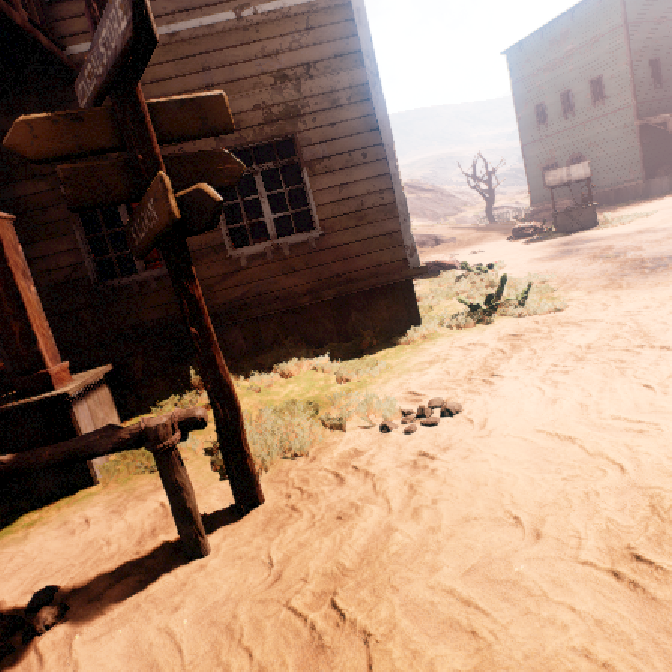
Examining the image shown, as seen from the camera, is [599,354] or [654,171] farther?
[654,171]

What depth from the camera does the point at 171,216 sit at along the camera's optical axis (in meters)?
2.58

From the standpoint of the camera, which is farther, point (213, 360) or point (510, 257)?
point (510, 257)

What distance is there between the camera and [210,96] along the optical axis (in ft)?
10.4

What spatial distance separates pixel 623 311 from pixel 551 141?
28985 millimetres

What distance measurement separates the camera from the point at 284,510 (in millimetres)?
3313

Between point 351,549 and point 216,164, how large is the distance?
2653 mm

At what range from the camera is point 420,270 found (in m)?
7.26

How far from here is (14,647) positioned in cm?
263

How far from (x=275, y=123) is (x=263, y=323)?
2.92 meters

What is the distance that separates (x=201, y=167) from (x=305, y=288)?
404cm

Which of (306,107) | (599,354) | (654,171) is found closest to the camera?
(599,354)

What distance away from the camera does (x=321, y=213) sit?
7099 millimetres

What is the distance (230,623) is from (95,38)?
3.27 meters

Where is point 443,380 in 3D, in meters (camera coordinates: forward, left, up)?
(5.15, -1.15, -0.47)

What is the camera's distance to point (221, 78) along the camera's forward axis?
667 cm

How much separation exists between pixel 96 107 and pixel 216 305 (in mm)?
4342

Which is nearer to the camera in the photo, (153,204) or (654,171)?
(153,204)

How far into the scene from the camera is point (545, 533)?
247cm

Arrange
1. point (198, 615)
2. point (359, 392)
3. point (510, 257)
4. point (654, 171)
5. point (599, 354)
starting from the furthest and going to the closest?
point (654, 171), point (510, 257), point (359, 392), point (599, 354), point (198, 615)

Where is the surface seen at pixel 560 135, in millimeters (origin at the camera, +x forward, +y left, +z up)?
(29579, -14004, 12529)

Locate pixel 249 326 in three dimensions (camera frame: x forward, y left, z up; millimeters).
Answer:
(7417, 1331, 157)

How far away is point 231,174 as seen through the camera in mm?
3409
